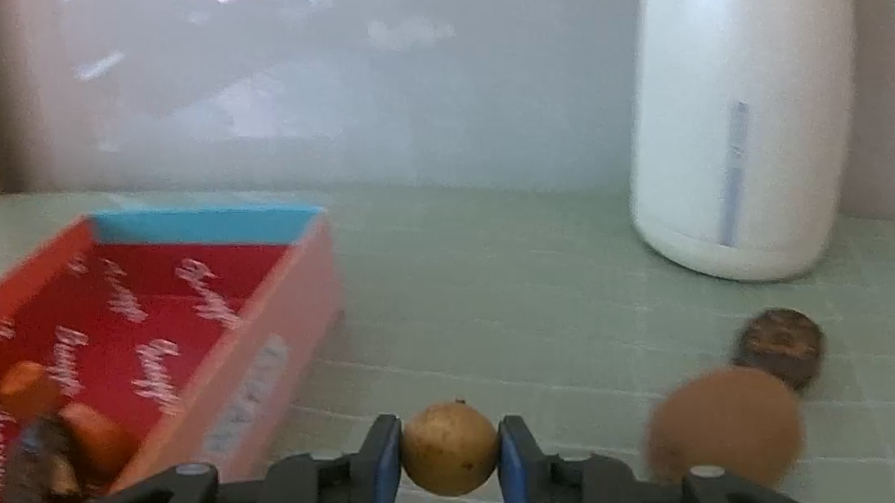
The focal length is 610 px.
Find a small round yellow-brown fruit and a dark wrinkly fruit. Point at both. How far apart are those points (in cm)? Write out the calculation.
Small round yellow-brown fruit: at (450, 448), depth ≈ 12.0 cm
Dark wrinkly fruit: at (781, 344), depth ≈ 22.9 cm
Gap in the image plane ≈ 13.9 cm
Depth gap = 22.9 - 12.0 = 10.9 cm
Straight-line distance = √(gap in the image plane² + depth gap²) = √(13.9² + 10.9²) = 17.7 cm
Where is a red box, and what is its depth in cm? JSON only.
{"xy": [170, 234], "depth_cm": 32.6}
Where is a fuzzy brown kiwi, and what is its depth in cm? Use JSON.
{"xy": [726, 438], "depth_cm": 17.6}
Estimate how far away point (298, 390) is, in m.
0.269
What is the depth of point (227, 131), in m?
0.508
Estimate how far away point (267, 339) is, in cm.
23.7
